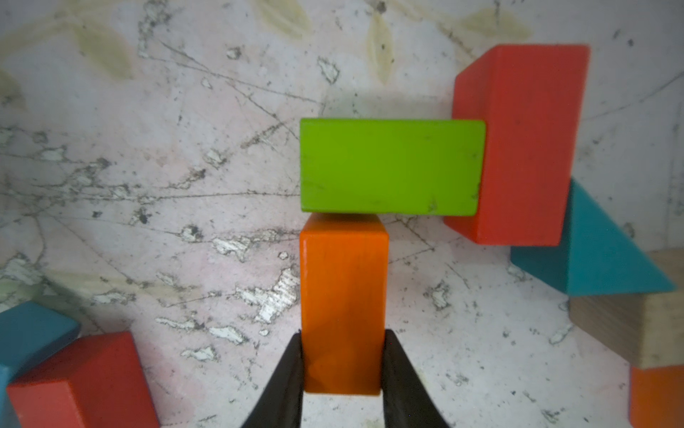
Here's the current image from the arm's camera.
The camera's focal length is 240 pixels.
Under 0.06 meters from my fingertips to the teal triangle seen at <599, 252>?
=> Nope.
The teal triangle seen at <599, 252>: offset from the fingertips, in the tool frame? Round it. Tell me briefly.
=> It's 9 centimeters right, 4 centimeters up and 1 centimeter forward.
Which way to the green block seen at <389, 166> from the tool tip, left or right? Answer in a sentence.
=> To bring the tool in line with the green block seen at <389, 166>, nudge it right.
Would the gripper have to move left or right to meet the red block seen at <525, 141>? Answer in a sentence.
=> To reach the red block seen at <525, 141>, the hand has to go right.
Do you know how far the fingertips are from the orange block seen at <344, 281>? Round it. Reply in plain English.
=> Straight-line range from the fingertips to the orange block seen at <344, 281>: 3 centimeters.
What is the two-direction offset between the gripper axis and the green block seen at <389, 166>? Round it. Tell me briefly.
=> The gripper should go 2 centimeters right and 6 centimeters up.
